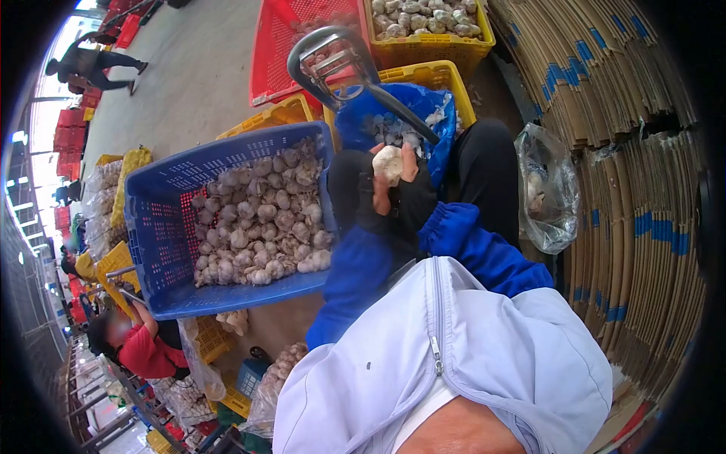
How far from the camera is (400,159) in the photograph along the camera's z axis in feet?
1.077

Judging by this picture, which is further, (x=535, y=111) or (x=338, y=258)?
(x=535, y=111)

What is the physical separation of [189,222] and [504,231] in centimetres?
93.4

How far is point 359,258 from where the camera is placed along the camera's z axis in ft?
1.172

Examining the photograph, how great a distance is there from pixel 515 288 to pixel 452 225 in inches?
5.38

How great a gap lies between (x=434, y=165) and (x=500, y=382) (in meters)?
0.425

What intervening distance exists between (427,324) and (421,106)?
1.444 ft

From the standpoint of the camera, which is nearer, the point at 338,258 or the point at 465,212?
the point at 465,212

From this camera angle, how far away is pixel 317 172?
1.934ft

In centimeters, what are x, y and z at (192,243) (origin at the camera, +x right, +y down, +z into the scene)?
(-59.8, 6.6, 67.7)

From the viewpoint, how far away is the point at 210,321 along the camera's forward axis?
1168 mm

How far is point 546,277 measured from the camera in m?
0.271

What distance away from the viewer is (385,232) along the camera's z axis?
35.2cm

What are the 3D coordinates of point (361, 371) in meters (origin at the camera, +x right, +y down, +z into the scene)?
(0.003, 0.148, 0.203)

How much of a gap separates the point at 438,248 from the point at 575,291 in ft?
2.244

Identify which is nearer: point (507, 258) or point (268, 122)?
point (507, 258)

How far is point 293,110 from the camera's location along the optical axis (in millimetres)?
639

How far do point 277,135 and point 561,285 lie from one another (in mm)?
1095

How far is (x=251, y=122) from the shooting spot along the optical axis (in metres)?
0.651

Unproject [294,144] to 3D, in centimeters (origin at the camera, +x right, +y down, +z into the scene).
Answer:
(-17.2, -21.7, 58.2)

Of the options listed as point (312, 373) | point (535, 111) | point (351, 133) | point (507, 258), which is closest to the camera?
point (312, 373)

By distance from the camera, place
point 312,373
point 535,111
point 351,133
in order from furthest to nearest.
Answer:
point 535,111 > point 351,133 > point 312,373

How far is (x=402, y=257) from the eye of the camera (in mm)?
365
